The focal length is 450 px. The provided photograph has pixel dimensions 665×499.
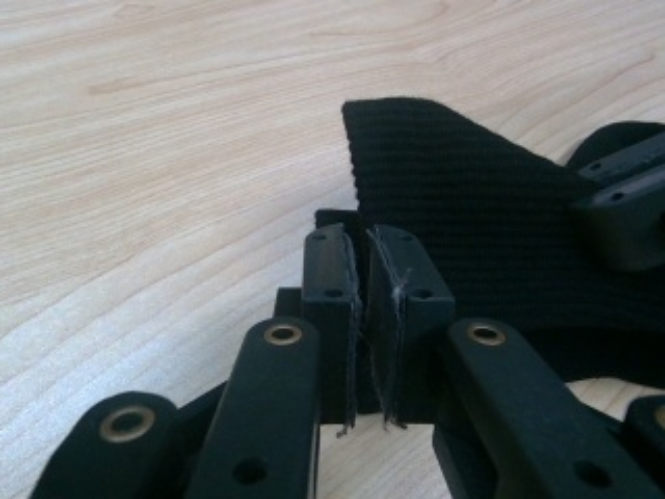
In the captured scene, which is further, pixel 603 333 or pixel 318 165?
pixel 318 165

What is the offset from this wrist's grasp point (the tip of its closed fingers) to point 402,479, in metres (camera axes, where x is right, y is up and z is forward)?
(0.014, -0.058, 0.015)

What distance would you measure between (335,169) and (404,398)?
13.0 centimetres

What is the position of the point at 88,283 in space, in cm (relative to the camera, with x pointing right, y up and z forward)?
(-8.2, -1.2, 14.8)

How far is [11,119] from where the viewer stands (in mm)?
184

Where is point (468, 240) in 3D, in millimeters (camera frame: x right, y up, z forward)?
(33, 2, 111)

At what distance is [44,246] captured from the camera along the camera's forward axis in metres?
0.15

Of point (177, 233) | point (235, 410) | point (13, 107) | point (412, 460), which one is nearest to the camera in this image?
point (235, 410)

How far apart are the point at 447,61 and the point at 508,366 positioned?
224mm

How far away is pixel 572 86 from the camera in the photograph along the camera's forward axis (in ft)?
0.82

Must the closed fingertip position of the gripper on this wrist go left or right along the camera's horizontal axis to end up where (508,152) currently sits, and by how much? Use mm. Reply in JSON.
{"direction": "right", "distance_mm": 37}

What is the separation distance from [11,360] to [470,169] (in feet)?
0.46

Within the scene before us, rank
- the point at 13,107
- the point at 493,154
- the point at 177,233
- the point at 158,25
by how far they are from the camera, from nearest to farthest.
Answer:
the point at 493,154 < the point at 177,233 < the point at 13,107 < the point at 158,25

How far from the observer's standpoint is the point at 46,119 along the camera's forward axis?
0.612ft

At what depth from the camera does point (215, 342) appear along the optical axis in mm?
143

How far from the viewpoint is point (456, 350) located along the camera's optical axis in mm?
66

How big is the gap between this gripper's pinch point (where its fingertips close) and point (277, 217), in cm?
6.9

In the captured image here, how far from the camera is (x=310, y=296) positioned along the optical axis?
0.237 feet

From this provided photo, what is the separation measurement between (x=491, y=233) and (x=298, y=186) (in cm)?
9.3

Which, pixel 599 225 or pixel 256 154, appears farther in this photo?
pixel 256 154

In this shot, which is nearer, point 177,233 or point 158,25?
point 177,233

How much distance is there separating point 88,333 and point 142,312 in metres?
0.02

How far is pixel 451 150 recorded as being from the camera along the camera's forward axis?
10.7 centimetres

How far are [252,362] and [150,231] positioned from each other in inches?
4.61

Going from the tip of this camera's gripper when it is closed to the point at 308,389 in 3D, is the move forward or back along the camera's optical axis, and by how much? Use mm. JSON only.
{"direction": "back", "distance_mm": 56}

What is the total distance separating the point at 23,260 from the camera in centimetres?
15.0

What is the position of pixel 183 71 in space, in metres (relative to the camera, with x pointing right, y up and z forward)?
(-0.072, 0.086, 0.215)
